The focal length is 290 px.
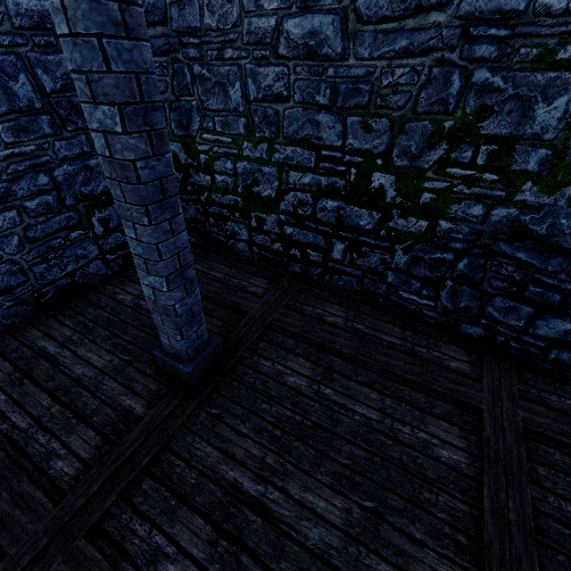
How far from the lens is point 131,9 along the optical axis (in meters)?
1.57

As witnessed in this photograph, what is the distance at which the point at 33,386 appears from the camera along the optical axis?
10.4 feet

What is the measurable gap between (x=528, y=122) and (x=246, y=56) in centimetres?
323

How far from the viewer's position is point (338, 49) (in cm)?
311

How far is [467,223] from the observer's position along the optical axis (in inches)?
132

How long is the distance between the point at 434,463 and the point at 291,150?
156 inches

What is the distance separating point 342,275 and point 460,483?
2.90m

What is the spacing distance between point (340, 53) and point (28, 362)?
5.05 meters

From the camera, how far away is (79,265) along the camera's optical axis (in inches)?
175

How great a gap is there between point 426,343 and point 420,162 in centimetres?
227

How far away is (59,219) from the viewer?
158 inches

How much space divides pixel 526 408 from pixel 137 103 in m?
4.43

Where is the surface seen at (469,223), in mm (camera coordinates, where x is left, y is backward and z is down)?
(-2158, -3344, -726)

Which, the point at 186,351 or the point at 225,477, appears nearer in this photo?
the point at 225,477

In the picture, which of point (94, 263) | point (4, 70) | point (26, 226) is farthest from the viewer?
point (94, 263)

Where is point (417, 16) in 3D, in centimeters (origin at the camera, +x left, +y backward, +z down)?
(-124, -268, -253)

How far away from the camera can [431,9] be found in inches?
103

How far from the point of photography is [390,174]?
349 cm

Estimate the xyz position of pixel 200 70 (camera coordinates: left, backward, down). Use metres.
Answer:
(1.19, -4.00, -3.01)

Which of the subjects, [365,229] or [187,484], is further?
[365,229]

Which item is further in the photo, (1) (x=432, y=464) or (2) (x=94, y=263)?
(2) (x=94, y=263)

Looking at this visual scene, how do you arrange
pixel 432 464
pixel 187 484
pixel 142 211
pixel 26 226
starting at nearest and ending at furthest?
1. pixel 142 211
2. pixel 187 484
3. pixel 432 464
4. pixel 26 226

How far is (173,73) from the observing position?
13.8ft
